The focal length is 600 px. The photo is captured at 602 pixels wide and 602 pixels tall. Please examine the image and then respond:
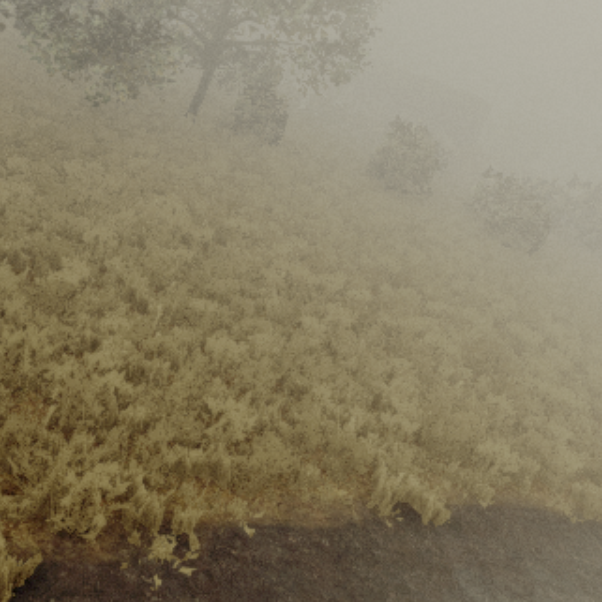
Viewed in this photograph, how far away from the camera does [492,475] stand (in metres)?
9.26

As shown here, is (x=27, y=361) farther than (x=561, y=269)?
No

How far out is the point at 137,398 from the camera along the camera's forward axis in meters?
7.77

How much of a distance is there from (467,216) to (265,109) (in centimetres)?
950

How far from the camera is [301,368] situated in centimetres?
1009

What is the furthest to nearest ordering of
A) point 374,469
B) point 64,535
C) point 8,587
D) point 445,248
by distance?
point 445,248 → point 374,469 → point 64,535 → point 8,587

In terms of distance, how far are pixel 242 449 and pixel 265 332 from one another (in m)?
2.59

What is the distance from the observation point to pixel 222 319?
1018 centimetres

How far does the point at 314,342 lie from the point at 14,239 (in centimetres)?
524

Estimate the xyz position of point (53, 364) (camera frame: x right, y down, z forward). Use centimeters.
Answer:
(-303, 71, 763)

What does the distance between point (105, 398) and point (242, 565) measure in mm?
2494

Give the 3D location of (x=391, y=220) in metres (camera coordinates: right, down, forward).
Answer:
(2.99, -2.77, 19.68)

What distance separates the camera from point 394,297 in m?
14.0

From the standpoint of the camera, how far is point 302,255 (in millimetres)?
14531

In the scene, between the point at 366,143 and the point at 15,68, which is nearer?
the point at 15,68

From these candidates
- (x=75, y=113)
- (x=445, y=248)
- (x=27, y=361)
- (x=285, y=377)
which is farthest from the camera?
(x=445, y=248)

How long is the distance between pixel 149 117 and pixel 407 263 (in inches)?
403

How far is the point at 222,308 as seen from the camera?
10.2 m

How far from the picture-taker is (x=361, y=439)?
7908mm

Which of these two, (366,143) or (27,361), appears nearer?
(27,361)

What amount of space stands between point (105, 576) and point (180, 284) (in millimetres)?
5648

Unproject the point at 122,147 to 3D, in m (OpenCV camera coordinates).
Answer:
(-5.01, -4.39, 16.43)
